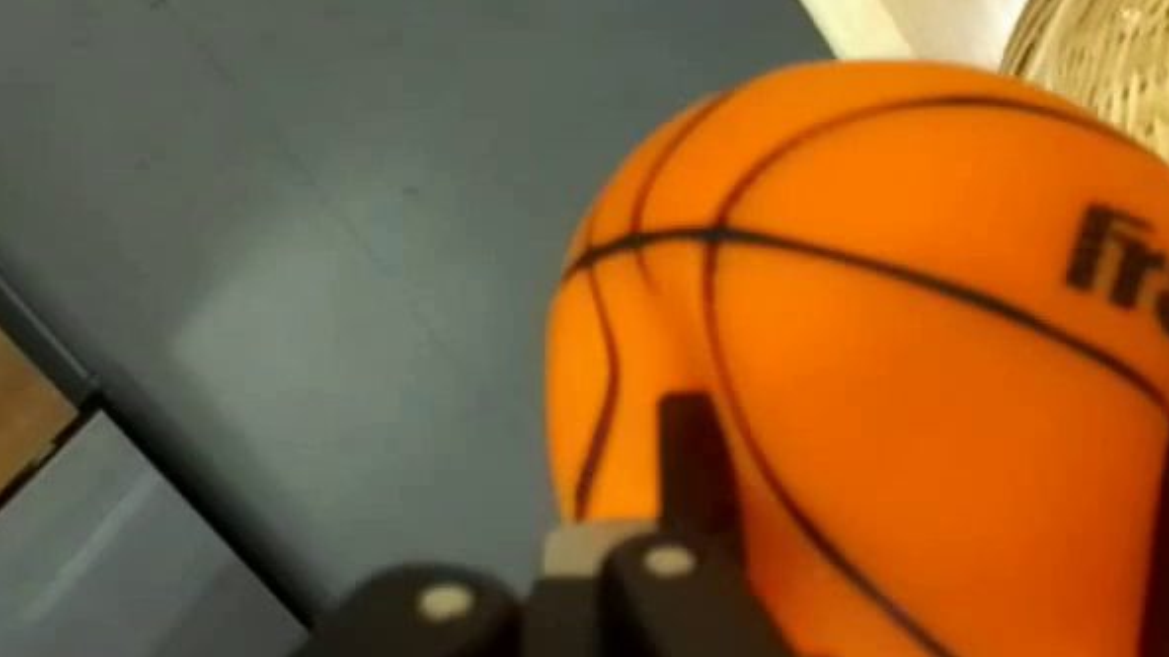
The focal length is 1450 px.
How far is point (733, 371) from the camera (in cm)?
15.3
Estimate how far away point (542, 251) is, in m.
1.884
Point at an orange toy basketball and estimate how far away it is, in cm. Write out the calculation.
Position in the image: (887, 255)
Opposite edges: (629, 160), (1148, 551)
Size in pixels = √((1148 - 629)² + (551 - 160)²) = 650 px
Actual size ≈ 7.2 cm
Depth = focal length · actual size / size in pixels = 1450 · 7.2 / 650 = 16.1 cm
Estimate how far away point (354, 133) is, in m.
1.877
